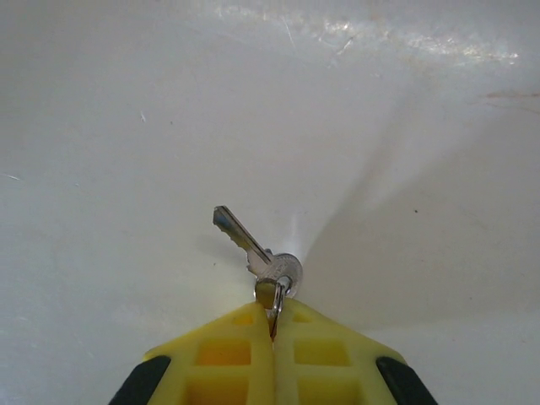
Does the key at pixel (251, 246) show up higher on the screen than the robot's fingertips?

Yes.

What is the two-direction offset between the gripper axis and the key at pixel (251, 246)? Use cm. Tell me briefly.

Approximately 0.6 centimeters to the left and 1.9 centimeters up.

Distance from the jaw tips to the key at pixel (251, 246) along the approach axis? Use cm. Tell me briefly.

About 0.9 centimeters along the axis.

